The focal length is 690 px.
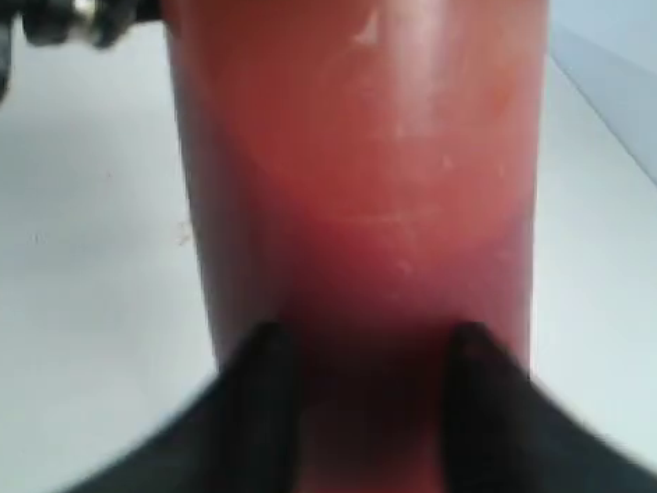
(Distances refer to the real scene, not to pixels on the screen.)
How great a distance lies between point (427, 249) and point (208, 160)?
3.6cm

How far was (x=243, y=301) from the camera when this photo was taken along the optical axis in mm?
112

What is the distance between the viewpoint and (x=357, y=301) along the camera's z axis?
104 mm

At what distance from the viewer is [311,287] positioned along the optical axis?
0.10 meters

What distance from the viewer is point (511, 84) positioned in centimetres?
9.9

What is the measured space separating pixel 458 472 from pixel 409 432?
1.1 cm

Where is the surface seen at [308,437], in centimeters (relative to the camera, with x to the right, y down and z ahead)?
(-0.3, 3.1, 11.5)

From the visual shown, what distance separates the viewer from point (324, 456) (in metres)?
0.12

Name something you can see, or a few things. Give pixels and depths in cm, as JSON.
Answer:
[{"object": "bottle", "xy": [360, 160], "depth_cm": 9.5}]

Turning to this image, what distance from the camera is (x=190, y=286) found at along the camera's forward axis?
1.164 feet

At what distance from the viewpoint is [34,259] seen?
34.3 cm

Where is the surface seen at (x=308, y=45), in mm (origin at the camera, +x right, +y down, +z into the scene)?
(-3, -27, 90)

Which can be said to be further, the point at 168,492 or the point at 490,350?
the point at 490,350

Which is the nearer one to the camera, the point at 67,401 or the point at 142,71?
the point at 67,401

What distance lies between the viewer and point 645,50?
0.44 m

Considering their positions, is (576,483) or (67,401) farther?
(67,401)

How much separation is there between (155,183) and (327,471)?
290mm

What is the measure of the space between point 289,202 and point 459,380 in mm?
36
